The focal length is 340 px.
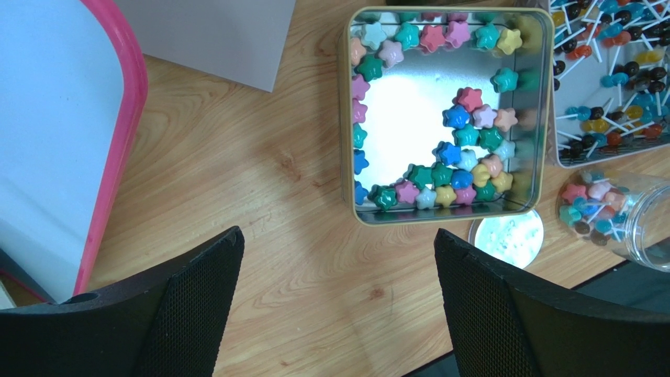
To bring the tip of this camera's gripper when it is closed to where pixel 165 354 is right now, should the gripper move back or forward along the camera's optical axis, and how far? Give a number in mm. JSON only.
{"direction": "back", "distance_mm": 66}

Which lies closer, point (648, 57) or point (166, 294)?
point (166, 294)

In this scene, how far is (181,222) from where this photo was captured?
1.096ft

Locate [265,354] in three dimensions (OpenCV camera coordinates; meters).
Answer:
(-0.083, 0.181, 0.376)

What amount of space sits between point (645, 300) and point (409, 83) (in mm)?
418

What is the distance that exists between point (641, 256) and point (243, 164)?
38.8 centimetres

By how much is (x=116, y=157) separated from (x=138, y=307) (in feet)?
0.286

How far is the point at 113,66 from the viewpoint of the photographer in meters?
0.109

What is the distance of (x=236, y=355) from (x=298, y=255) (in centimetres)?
13.3

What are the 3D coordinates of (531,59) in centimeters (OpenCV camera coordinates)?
(18.3, -12.6, 32.2)

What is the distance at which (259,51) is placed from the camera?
0.287m

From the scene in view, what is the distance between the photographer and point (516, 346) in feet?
0.262

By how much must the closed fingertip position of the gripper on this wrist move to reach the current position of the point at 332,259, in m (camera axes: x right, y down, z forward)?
(-0.007, 0.054, 0.215)

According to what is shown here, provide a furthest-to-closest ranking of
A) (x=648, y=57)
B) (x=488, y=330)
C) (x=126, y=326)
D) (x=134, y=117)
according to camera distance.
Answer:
(x=648, y=57)
(x=134, y=117)
(x=488, y=330)
(x=126, y=326)

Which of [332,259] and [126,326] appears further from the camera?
[332,259]

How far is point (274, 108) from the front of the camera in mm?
325

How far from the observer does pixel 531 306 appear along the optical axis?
74 millimetres

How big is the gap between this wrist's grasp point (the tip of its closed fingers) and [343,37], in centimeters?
19.6

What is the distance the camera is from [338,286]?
372mm

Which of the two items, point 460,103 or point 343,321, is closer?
point 460,103

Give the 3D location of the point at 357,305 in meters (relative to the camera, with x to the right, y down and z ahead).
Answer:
(0.020, 0.127, 0.380)

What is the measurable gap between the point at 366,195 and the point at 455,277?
23.1 cm

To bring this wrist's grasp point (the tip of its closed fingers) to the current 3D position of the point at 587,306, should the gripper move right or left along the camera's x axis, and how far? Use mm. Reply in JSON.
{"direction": "right", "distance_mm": 52}

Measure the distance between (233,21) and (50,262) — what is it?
22.3cm

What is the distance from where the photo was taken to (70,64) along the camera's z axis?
0.116 metres

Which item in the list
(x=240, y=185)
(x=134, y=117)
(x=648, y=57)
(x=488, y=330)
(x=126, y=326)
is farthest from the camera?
(x=648, y=57)

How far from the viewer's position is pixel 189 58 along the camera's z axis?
280 millimetres
